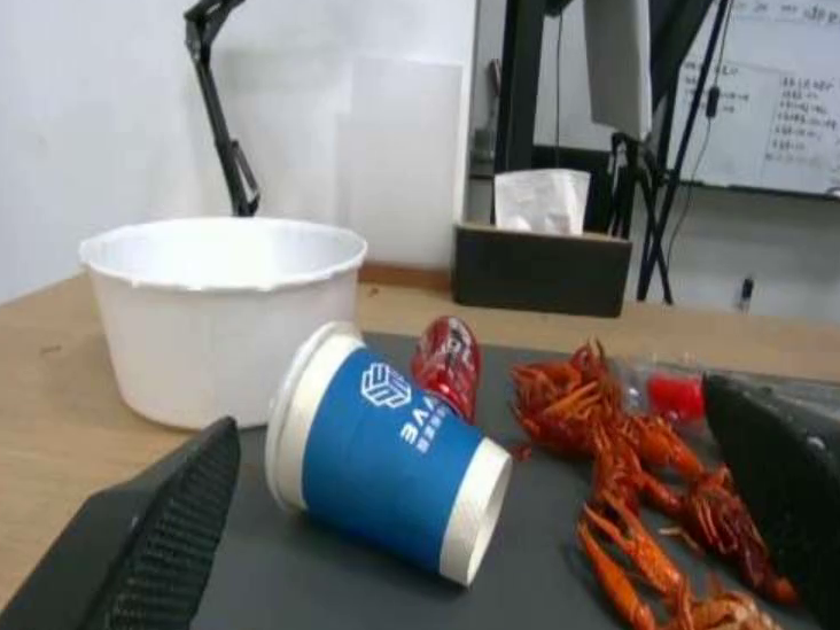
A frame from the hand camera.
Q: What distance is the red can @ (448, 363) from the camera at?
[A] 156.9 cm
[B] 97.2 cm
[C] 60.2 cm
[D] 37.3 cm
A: [D] 37.3 cm
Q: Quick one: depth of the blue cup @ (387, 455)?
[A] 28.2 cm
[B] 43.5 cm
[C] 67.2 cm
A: [A] 28.2 cm
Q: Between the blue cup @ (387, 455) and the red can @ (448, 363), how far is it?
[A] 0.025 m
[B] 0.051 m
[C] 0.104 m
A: [C] 0.104 m
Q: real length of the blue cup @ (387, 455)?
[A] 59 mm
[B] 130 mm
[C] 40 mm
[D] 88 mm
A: [B] 130 mm
